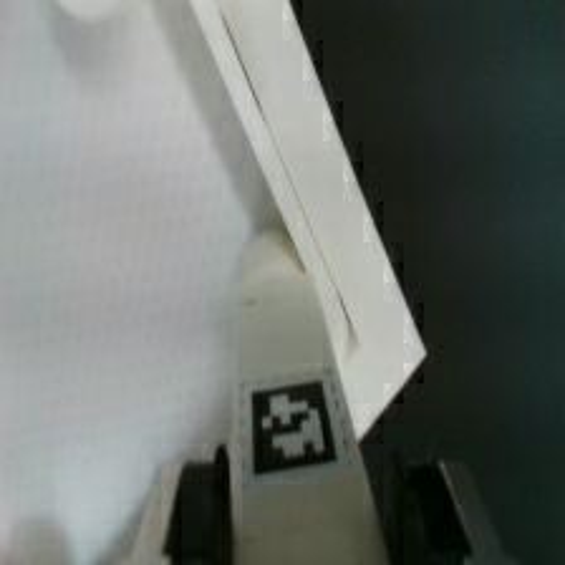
Euclidean the spot at pixel (283, 316)–the spot at pixel (283, 46) (m): 0.054
the spot at pixel (470, 248) vs the spot at pixel (283, 46) closest: spot at pixel (283, 46)
the spot at pixel (283, 316) or the spot at pixel (465, 276) in front: spot at pixel (283, 316)
distance camera to the spot at pixel (137, 64) (m): 0.167
the spot at pixel (208, 203) z distance from camera (m): 0.179
the spot at pixel (253, 369) observed depth (m): 0.126
